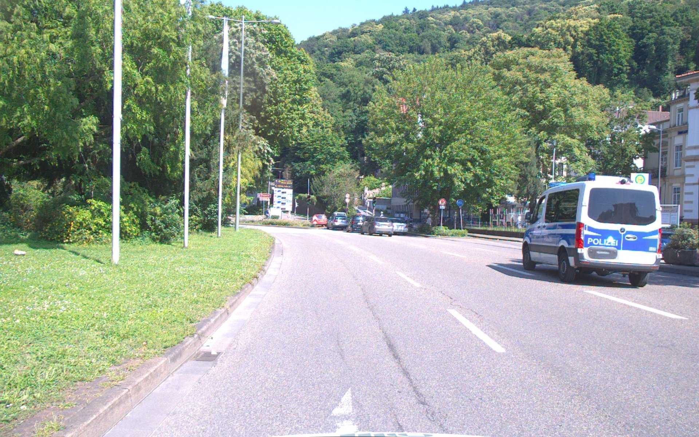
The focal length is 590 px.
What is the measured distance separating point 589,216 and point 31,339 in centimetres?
1127

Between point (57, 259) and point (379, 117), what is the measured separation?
4374cm

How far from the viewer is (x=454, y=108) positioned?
50.1 metres

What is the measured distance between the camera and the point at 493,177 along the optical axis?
1920 inches

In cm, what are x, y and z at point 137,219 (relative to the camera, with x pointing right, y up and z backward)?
(-728, -13, -1963)

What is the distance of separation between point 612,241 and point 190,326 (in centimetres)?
999

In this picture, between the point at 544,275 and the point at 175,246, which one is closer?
the point at 544,275

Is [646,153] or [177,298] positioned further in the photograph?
[646,153]

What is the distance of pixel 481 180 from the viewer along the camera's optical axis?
4968 centimetres

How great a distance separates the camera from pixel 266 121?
79.6 meters

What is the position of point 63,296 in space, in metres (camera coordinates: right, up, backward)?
(-4.10, -1.08, -8.24)

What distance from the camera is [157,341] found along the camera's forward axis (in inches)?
239

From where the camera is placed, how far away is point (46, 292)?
8.66 meters

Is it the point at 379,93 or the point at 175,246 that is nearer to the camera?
the point at 175,246

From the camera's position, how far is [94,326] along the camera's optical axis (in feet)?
21.3

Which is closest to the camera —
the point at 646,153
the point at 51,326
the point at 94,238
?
the point at 51,326

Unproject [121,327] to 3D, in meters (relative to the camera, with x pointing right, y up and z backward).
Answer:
(-2.52, -1.16, -6.34)

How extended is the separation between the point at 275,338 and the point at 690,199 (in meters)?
44.2

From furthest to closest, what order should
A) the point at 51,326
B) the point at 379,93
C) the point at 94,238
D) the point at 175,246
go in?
the point at 379,93 > the point at 175,246 > the point at 94,238 > the point at 51,326

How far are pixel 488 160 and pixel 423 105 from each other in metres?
6.98

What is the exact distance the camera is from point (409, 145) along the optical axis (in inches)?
1907

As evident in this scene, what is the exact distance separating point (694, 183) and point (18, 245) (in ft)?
142

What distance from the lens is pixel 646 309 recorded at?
9.86 m
